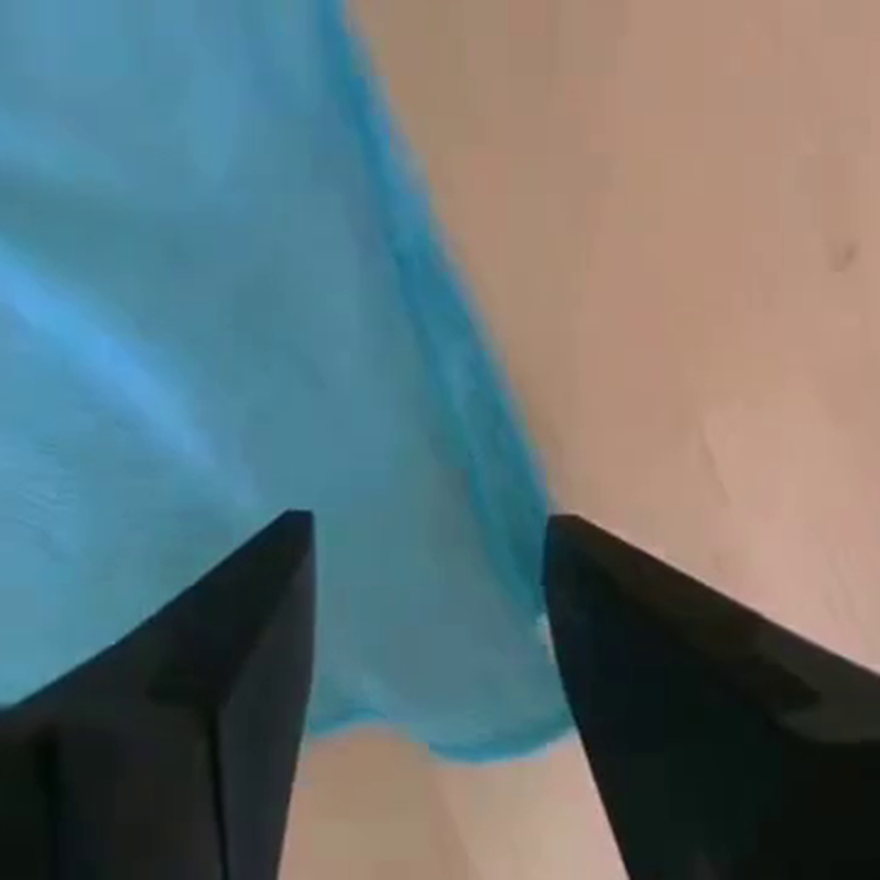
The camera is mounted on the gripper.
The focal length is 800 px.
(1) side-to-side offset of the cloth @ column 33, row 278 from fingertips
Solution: left 3.6 inches
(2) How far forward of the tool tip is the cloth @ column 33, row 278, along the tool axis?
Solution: 4.4 inches
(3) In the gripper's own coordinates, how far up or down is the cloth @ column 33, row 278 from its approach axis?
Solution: up 0.9 inches
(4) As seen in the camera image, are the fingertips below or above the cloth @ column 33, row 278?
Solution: below
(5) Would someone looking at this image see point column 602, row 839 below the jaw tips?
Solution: yes
